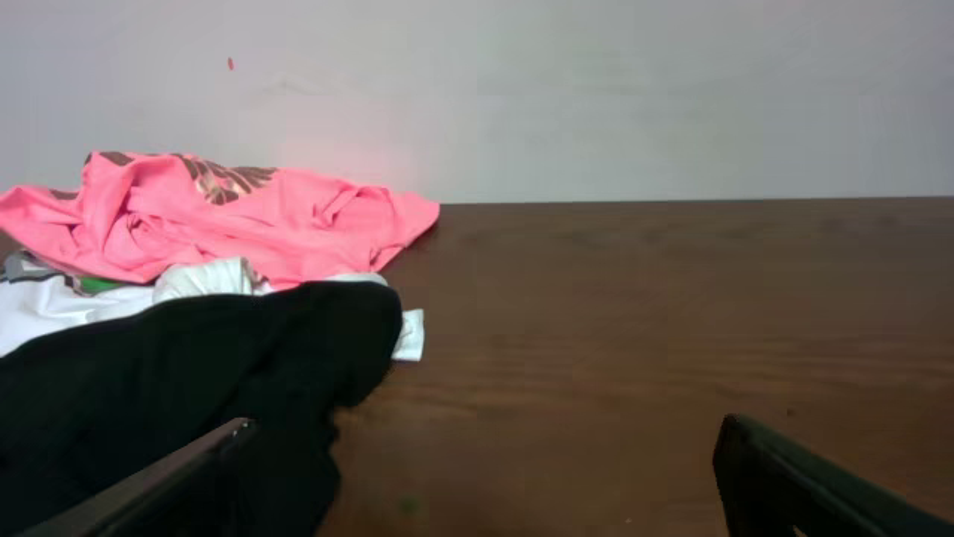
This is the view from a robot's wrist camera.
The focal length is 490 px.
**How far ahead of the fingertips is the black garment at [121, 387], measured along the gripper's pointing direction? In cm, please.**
about 13.5 centimetres

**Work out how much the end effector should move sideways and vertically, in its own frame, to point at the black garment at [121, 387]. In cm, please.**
19.5 centimetres left; 10.0 centimetres down

